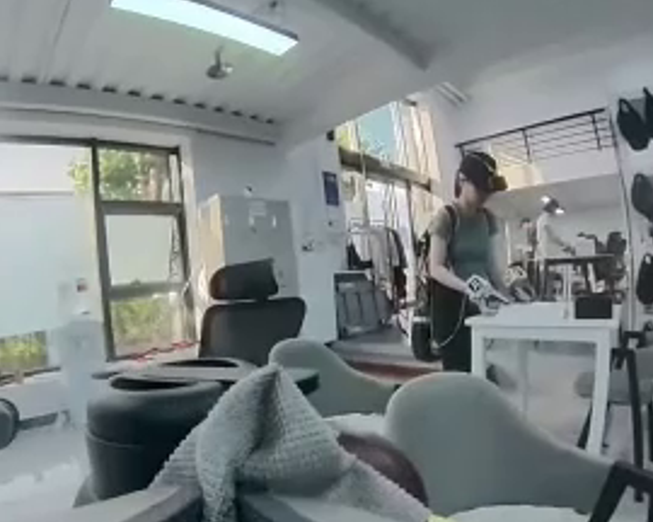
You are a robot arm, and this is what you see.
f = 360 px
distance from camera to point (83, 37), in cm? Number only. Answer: 206.8
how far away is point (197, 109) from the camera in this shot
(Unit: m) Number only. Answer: 3.528
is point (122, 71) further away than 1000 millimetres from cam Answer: Yep
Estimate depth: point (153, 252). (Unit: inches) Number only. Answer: 136.2
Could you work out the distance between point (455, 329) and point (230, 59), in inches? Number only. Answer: 105.4
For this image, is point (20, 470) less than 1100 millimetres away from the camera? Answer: Nope
